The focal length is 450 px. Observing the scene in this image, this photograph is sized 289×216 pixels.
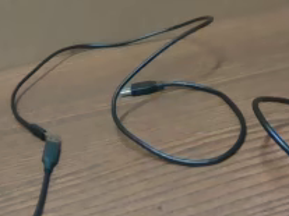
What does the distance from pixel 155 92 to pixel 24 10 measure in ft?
0.715

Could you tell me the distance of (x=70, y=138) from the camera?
455mm

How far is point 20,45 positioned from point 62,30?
6.2 centimetres

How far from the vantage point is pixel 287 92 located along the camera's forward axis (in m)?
0.477

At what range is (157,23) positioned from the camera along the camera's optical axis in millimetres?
641

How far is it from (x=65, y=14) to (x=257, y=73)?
260 mm

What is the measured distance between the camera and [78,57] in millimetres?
620

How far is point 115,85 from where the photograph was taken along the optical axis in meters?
0.539

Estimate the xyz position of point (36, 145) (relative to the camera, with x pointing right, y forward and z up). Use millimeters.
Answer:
(-109, 451, -38)

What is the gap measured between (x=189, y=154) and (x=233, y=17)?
0.318 meters

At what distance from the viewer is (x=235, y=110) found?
460 millimetres

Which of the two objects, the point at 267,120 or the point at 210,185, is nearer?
the point at 210,185

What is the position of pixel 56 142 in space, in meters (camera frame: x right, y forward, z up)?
(-0.087, 0.442, -0.034)

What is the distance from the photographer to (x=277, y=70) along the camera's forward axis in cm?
51.8

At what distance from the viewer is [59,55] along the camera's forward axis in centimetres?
62.9

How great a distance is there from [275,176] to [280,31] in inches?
11.06

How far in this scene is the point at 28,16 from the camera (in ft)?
1.934

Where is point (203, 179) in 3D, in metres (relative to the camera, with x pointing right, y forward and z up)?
(0.046, 0.384, -0.057)

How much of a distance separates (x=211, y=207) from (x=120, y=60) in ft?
0.932
